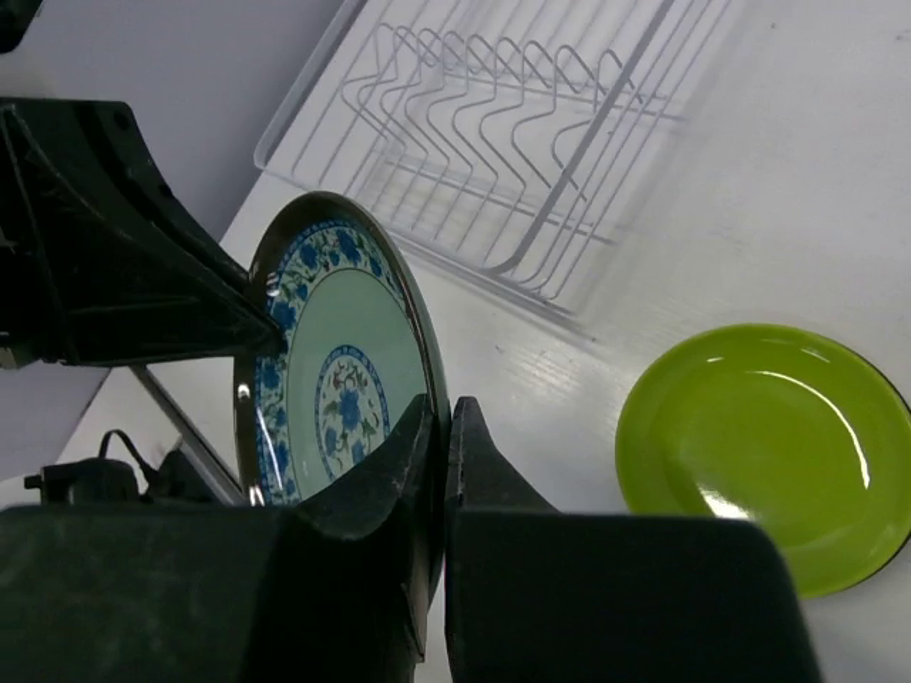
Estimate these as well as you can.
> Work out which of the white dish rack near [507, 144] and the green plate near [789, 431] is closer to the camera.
The green plate.
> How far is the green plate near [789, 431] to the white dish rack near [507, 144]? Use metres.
0.330 m.
